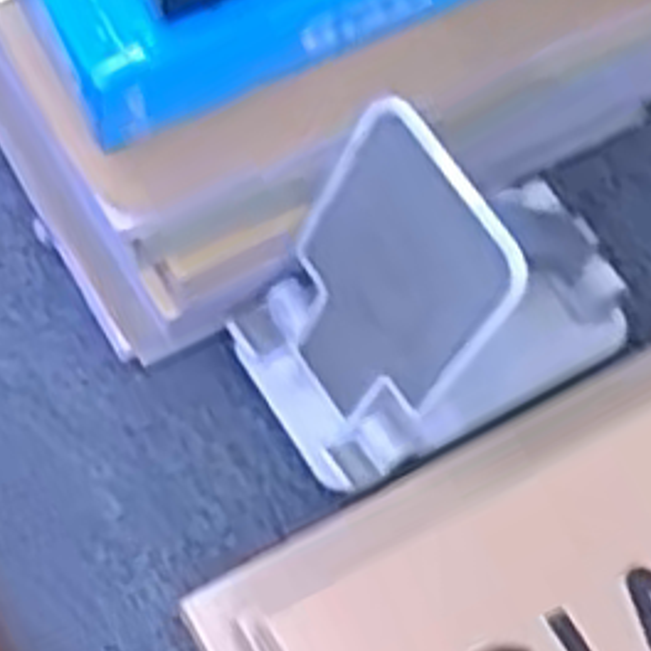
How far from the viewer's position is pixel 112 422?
17.35 inches

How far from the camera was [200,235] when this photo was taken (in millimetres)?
418

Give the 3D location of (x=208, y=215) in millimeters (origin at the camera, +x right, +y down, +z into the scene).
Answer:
(-34, -32, 418)

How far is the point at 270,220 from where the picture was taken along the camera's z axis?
1.402 feet

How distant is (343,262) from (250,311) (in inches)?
1.97

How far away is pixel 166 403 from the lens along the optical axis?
1.449 ft

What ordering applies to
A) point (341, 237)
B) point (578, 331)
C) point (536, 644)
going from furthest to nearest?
point (578, 331)
point (341, 237)
point (536, 644)

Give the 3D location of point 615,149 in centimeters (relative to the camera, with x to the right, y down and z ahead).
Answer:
(9.4, -5.7, 49.5)

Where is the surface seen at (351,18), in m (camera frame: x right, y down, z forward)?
(0.007, -0.088, 0.429)

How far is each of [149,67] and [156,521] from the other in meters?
0.132

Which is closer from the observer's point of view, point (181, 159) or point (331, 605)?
point (331, 605)

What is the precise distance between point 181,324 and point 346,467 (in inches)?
2.78

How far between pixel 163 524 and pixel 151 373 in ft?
0.161

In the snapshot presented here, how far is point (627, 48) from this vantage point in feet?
1.492

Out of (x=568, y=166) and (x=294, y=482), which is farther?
(x=568, y=166)

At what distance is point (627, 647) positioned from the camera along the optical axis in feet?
1.123

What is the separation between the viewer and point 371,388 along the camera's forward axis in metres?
0.416

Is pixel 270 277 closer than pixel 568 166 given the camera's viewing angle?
Yes

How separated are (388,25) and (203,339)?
4.23 inches

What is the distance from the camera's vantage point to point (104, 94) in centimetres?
40.5

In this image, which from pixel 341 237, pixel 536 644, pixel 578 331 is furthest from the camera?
pixel 578 331

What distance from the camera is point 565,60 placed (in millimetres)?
447
